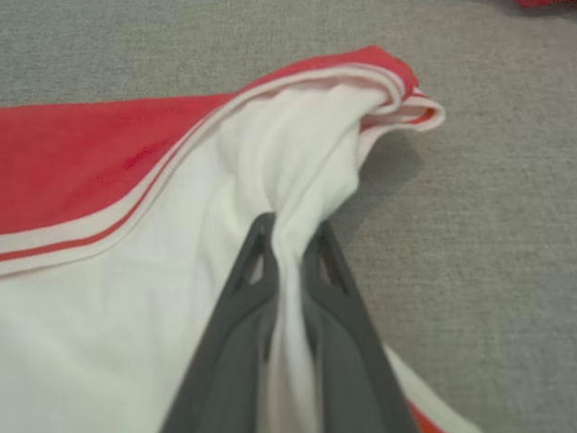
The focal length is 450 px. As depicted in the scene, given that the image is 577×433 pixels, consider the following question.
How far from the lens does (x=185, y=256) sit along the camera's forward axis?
0.130 metres

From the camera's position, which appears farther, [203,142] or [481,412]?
[203,142]

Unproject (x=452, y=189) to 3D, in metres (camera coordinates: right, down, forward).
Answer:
(0.057, -0.010, 0.155)

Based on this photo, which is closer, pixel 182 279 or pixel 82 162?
pixel 182 279

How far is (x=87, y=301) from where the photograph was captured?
0.426 ft

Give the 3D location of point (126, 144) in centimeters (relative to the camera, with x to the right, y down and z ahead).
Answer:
(-5.9, -2.7, 16.4)

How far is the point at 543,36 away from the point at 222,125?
0.502 feet

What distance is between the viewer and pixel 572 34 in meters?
0.194

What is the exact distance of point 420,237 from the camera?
14.7cm

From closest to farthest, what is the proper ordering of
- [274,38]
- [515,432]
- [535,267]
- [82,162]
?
[515,432] < [535,267] < [82,162] < [274,38]

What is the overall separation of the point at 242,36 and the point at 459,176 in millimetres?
116

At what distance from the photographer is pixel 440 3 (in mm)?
209

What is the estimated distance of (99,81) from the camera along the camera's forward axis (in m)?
0.192

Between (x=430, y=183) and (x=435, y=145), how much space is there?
0.057ft

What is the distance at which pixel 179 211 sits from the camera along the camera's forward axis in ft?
0.450

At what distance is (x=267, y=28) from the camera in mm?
206

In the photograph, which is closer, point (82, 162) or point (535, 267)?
point (535, 267)

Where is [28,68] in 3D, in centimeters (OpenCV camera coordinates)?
(-11.7, -6.7, 20.0)

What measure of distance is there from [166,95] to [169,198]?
0.064m

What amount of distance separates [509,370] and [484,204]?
0.177ft

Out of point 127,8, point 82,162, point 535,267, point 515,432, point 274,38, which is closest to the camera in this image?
point 515,432

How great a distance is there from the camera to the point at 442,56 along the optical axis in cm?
18.9

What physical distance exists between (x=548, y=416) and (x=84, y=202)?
0.503 feet
